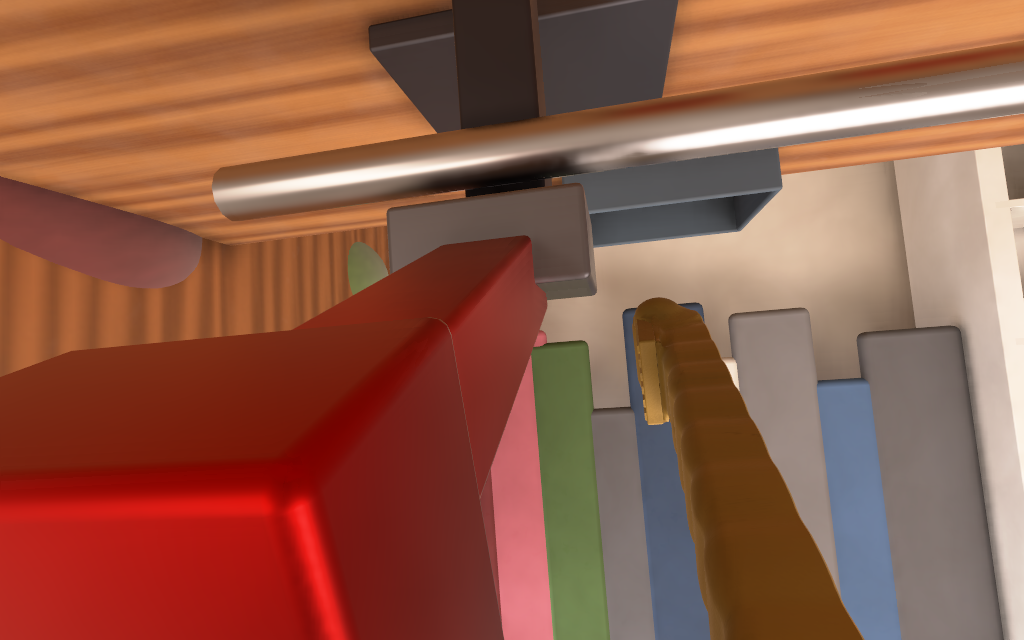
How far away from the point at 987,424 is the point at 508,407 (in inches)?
85.43

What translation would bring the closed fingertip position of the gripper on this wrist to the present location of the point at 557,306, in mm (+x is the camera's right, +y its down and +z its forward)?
(191, -78, 2170)

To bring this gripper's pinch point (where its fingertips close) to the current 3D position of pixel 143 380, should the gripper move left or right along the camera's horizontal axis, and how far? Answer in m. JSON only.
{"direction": "left", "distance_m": 0.036}

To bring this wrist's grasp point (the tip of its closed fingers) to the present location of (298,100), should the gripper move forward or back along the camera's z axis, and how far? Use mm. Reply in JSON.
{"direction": "forward", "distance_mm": 135}

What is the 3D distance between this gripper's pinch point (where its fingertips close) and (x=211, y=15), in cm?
23.8

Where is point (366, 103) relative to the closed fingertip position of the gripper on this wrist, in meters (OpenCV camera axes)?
(-0.107, -0.168, 0.146)

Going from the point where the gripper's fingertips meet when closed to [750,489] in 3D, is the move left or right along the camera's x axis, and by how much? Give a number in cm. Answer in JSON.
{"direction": "right", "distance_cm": 3.8}

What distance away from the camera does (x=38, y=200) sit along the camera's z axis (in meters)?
0.484

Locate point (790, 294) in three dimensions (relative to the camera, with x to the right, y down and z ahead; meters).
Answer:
(1.124, -0.103, 2.226)

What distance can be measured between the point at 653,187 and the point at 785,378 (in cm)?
162.0

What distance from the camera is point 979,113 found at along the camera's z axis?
0.516 ft

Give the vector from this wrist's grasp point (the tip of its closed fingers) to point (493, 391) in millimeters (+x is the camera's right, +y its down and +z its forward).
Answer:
(-11, -7, -138)

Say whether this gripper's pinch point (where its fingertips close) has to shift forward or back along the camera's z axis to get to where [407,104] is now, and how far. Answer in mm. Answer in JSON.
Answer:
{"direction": "forward", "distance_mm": 152}

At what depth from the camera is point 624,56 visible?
316mm

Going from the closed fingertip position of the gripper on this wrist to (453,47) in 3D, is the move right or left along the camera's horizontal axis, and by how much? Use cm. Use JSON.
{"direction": "left", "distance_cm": 3.9}

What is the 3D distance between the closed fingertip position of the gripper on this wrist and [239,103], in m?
0.283

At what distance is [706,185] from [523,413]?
63.80 inches

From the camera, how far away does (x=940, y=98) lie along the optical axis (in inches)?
6.07

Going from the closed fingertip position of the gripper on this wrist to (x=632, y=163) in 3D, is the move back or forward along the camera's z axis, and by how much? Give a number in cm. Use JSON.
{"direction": "back", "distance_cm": 5.7}

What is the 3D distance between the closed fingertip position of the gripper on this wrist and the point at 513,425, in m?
1.823
